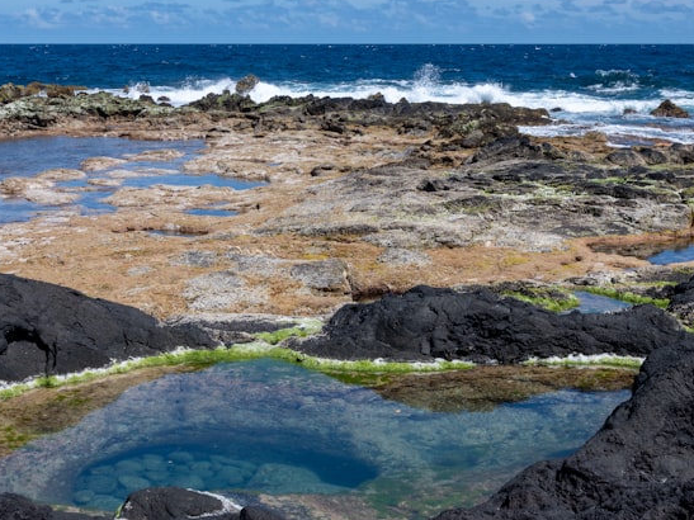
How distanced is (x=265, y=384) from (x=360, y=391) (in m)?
1.23

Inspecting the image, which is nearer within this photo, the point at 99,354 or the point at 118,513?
the point at 118,513

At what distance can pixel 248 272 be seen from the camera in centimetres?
1922

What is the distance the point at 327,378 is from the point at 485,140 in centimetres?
2576

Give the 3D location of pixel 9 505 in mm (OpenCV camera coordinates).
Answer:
(-2018, 1469, 6543)

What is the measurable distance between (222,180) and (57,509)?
24.3m

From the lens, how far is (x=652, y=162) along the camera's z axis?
34462 millimetres

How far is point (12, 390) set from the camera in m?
13.7

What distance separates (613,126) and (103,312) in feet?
142

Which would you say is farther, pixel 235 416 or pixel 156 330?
pixel 156 330

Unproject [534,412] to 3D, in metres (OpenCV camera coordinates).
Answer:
(2.25, 1.83, 12.97)

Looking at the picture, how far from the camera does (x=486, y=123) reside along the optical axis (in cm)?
4214

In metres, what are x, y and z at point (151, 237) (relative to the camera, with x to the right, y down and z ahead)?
(-4.05, -0.46, 22.86)

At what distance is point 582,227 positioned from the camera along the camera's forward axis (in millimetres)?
23884

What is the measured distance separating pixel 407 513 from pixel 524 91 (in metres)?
69.3

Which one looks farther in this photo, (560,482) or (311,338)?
(311,338)

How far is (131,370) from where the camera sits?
1454 cm

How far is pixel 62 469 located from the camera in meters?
11.4

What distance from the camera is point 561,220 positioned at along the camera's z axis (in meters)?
24.3

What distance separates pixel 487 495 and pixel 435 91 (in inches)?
2701

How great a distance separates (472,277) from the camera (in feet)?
64.8

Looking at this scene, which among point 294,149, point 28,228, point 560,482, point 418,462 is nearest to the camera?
point 560,482

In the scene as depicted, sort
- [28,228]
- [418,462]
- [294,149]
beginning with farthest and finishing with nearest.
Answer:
[294,149] > [28,228] > [418,462]
